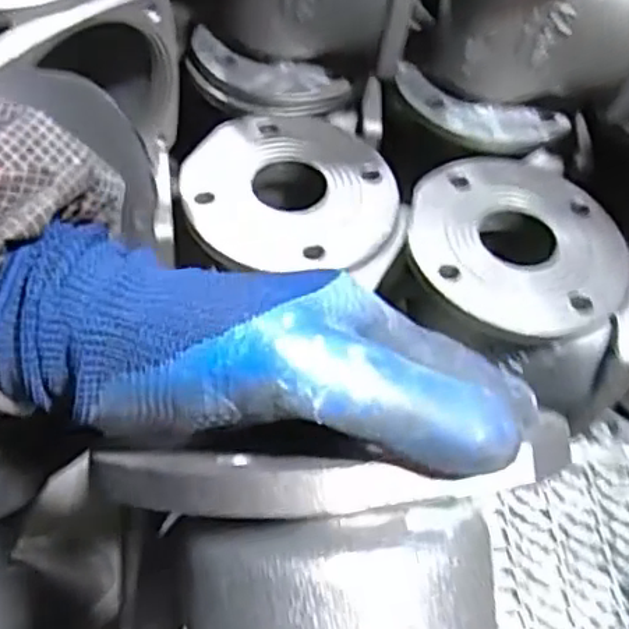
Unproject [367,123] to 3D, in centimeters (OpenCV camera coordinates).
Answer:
(4.9, -17.8, 71.5)

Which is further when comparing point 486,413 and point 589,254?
point 589,254

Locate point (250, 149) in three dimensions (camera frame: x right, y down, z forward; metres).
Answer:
(-0.055, -0.142, 0.657)

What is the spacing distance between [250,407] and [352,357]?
0.030m

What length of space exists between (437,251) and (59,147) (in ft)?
1.394

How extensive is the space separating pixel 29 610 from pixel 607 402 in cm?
47.6

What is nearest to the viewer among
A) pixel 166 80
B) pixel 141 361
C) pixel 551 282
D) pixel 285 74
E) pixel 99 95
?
pixel 141 361

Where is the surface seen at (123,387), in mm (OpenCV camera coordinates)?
(-54, 20, 218)

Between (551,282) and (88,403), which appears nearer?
(88,403)

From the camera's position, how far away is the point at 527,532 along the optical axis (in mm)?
499

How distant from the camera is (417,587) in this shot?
0.260 meters

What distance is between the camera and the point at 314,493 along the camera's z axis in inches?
8.81

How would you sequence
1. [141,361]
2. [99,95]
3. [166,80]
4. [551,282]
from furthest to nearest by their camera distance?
1. [551,282]
2. [166,80]
3. [99,95]
4. [141,361]

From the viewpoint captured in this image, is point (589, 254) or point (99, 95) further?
point (589, 254)

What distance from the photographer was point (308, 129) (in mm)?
689

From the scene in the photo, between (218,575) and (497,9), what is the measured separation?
0.506 meters

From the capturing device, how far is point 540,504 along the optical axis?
509mm

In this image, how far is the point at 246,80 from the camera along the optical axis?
685mm

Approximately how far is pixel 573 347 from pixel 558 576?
199 millimetres

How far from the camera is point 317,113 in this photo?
0.697 meters

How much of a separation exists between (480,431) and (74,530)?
0.506 m

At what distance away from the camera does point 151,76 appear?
54.5cm

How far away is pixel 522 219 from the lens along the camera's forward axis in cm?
64.5
